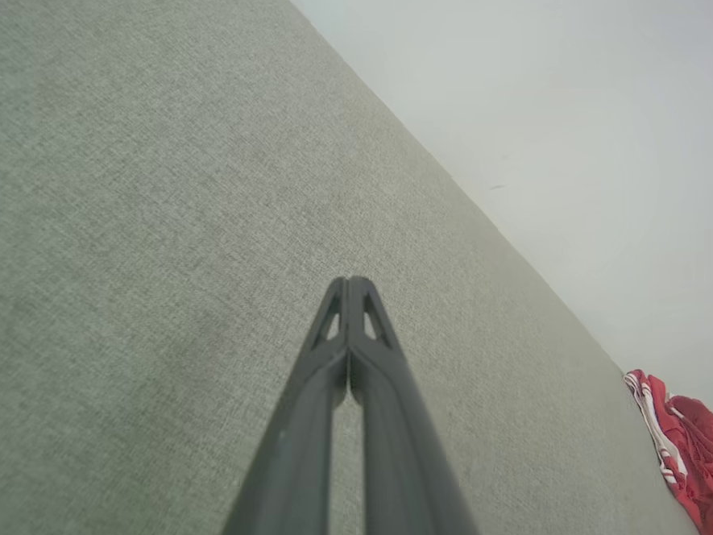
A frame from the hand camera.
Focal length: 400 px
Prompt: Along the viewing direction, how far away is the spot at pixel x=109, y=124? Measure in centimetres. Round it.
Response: 17 centimetres

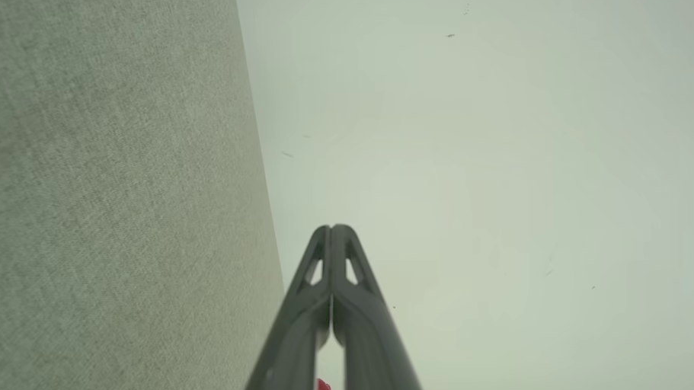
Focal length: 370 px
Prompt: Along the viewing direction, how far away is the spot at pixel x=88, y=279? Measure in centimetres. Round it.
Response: 18 centimetres

